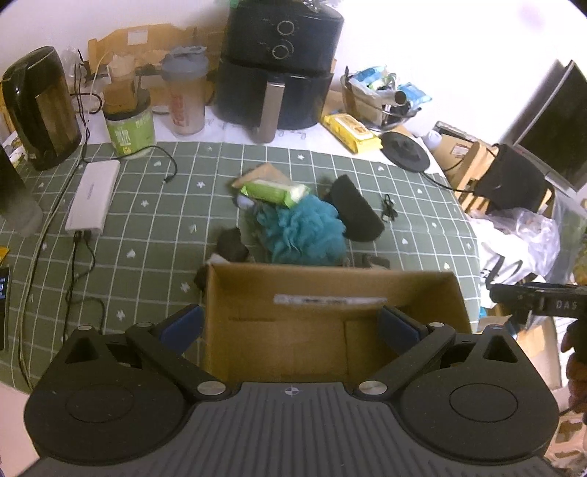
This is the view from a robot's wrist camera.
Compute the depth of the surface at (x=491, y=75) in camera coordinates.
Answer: The camera is 0.692 m from the surface at (x=491, y=75).
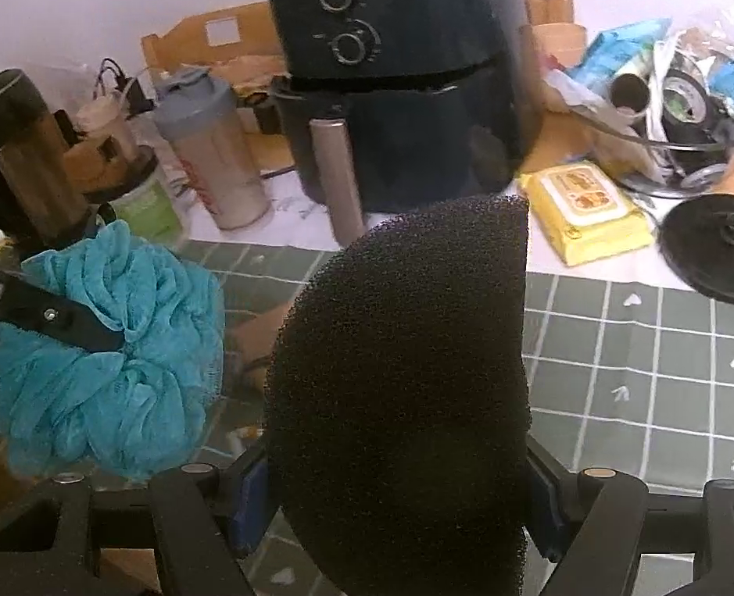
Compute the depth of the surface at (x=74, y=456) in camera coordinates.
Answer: The camera is 0.240 m from the surface at (x=74, y=456).
